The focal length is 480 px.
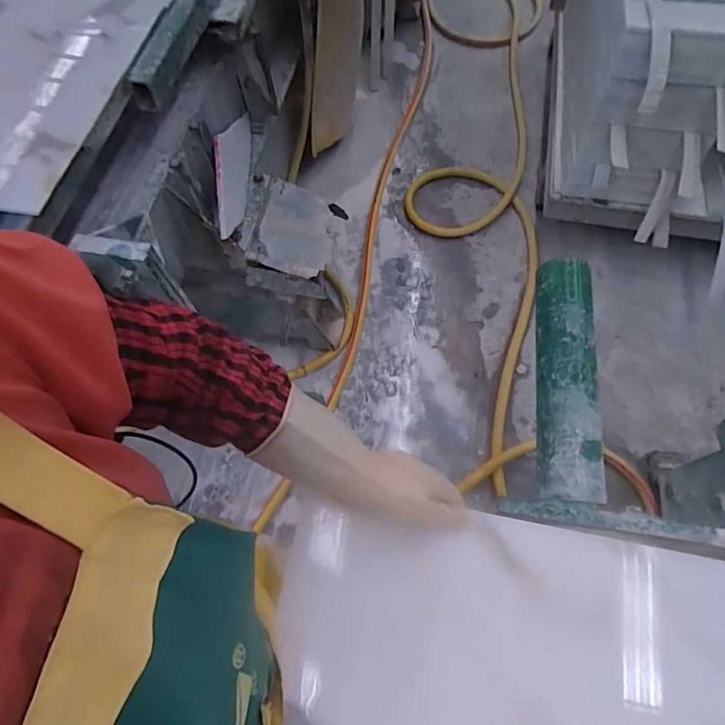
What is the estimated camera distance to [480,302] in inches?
57.99

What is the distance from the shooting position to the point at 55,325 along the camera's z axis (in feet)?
0.820

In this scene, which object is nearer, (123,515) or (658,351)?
(123,515)

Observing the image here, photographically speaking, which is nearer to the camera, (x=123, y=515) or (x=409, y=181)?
(x=123, y=515)

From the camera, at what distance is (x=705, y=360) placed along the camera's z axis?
4.434 ft

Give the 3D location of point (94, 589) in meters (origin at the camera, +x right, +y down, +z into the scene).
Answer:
(-0.122, 0.103, 0.217)

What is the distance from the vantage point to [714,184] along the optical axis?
1245 millimetres

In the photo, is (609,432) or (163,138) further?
(609,432)

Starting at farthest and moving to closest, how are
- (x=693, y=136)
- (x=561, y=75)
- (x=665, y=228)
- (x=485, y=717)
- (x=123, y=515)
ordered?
1. (x=561, y=75)
2. (x=665, y=228)
3. (x=693, y=136)
4. (x=485, y=717)
5. (x=123, y=515)

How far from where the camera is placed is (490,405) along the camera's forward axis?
4.502 feet

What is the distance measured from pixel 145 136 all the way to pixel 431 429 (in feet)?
3.267

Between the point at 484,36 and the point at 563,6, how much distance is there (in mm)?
359

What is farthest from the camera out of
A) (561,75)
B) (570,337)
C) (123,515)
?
(561,75)

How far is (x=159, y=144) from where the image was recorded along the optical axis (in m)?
0.953

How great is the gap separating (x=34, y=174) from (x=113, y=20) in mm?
381

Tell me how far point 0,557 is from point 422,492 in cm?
35.7

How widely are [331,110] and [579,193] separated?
798 millimetres

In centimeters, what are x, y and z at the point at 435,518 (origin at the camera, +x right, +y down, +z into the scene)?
(7.5, 15.9, 48.6)

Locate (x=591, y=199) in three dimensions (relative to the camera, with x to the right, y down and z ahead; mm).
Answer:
(639, -455, 1329)

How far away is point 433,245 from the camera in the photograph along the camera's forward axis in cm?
158.2

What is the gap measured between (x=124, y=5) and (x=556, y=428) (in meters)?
1.079

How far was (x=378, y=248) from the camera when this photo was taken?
1.548m

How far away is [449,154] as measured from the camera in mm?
1754
